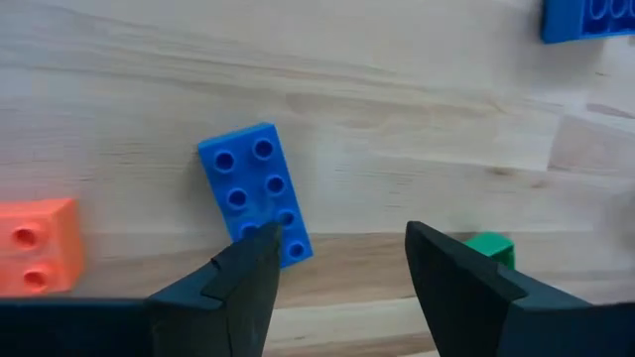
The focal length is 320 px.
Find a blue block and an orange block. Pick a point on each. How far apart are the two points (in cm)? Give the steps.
Blue block: at (241, 155), depth ~ 13.1 cm
Orange block: at (43, 262), depth ~ 11.5 cm
Gap in the image plane ~ 7.9 cm
Depth gap = 13.1 - 11.5 = 1.6 cm
Straight-line distance = sqrt(gap in the image plane**2 + depth gap**2) = sqrt(7.9**2 + 1.6**2) = 8.1 cm
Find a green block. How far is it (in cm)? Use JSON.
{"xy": [490, 243], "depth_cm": 19.6}
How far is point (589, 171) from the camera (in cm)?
23.4
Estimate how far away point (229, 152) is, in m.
0.13
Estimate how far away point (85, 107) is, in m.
0.13
